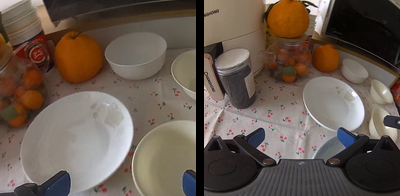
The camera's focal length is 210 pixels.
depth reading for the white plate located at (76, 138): 31.4 cm
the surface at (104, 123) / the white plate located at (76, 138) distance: 4.8 cm
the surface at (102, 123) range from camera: 31.6 cm
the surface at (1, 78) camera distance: 32.8 cm
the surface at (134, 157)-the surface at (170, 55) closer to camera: The surface at (134, 157)
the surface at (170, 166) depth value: 23.7 cm
